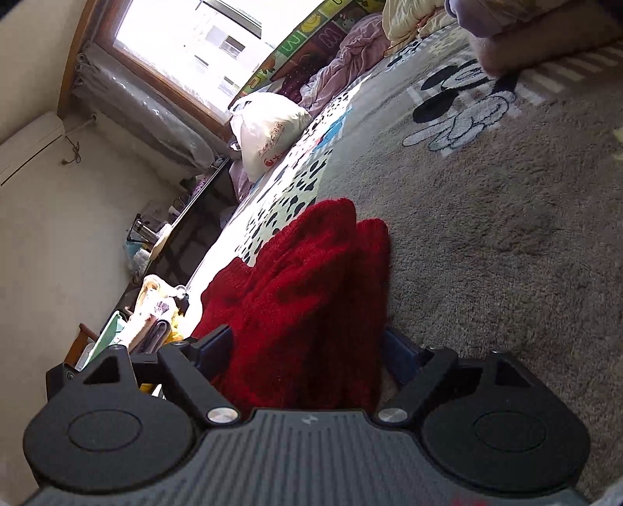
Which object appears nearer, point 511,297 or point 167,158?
point 511,297

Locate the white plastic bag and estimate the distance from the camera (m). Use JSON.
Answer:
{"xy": [269, 132], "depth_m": 1.071}

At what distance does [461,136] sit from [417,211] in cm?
8.8

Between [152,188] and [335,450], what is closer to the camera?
[335,450]

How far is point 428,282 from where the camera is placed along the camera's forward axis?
15.3 centimetres

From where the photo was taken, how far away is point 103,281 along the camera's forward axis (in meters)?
1.63

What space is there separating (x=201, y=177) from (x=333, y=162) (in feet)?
5.55

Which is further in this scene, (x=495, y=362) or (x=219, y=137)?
(x=219, y=137)

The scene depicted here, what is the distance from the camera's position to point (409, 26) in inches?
25.99

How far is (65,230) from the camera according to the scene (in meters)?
1.52

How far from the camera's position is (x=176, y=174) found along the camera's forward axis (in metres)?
2.16

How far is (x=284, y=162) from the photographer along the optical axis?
3.160 feet

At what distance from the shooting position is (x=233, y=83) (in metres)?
1.63

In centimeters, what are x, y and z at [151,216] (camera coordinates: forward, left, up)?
(204.5, 123.7, 37.0)

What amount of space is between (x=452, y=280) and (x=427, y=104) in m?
0.27

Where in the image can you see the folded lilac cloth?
(506, 23)

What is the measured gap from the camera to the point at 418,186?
0.719 ft

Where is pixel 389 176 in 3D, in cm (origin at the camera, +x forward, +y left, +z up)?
(27.4, -8.2, 8.6)

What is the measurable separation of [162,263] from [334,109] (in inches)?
51.01
